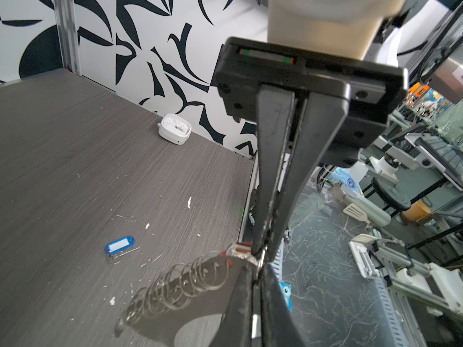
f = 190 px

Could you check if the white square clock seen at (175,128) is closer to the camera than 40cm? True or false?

False

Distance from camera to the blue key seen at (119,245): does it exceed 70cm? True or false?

False

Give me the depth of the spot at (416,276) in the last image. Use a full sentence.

Along the camera's viewing axis, the spot at (416,276) in the last image is 64.9cm out.

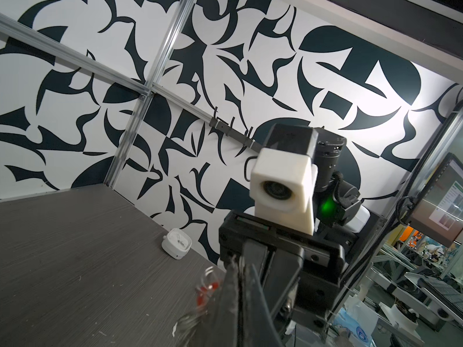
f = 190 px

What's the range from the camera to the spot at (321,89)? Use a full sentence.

The spot at (321,89) sits 68.1cm from the camera.

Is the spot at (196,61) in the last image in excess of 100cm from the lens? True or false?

False

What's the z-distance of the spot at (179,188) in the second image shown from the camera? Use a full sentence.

The camera sees the spot at (179,188) in the second image shown at a depth of 84.2cm.

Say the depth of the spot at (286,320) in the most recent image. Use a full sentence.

Relative to the camera, the spot at (286,320) in the most recent image sits at a depth of 15.1cm.

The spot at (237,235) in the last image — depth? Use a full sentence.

From where the picture was taken, the spot at (237,235) in the last image is about 16.3cm away.

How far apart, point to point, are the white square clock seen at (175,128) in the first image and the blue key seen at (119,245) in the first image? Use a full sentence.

Going straight from the white square clock seen at (175,128) in the first image to the blue key seen at (119,245) in the first image covers 35.8cm.

